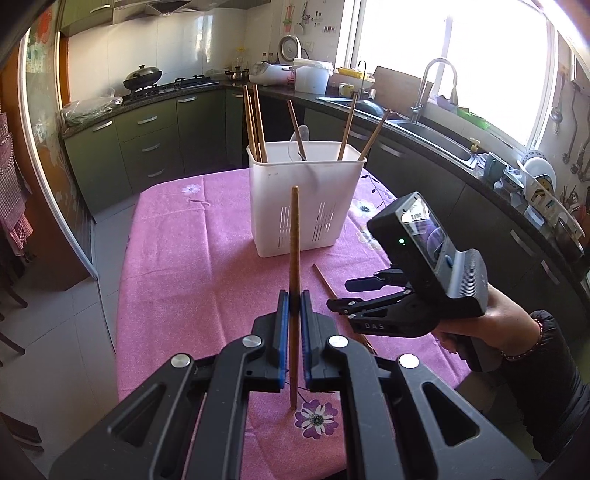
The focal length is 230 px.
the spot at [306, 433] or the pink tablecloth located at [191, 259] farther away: the pink tablecloth located at [191, 259]
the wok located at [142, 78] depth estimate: 102.8cm
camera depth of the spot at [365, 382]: 5.7cm
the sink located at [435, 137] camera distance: 91.0cm
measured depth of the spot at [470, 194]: 59.0cm
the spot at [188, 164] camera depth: 165.5cm
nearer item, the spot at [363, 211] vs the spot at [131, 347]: the spot at [131, 347]
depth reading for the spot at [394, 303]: 19.9cm
